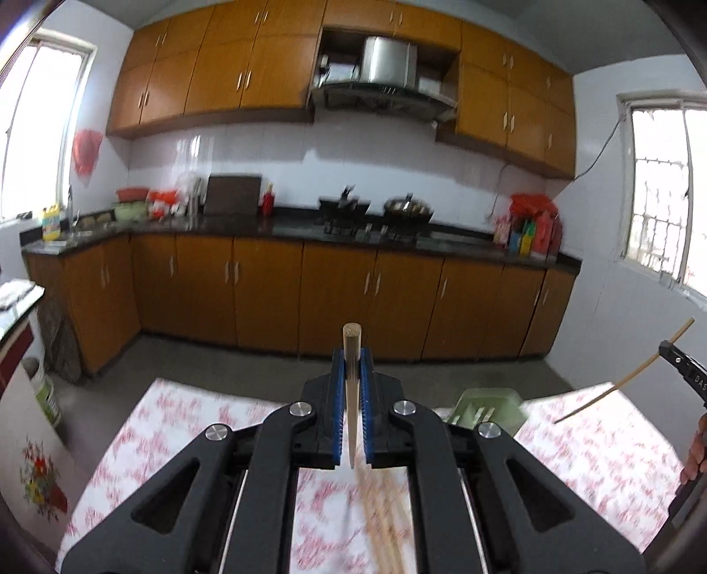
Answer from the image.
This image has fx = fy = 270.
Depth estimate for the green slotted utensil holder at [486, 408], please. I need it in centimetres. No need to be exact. Maybe 33 cm.
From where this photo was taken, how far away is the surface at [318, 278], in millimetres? Approximately 1428 mm.
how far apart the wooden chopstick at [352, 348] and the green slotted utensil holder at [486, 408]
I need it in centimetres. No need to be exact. Best guess: 32 cm.
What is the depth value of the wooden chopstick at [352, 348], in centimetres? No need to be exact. Approximately 11 cm.
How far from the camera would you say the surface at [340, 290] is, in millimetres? 1458 mm, roughly.
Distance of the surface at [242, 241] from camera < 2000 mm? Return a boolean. True
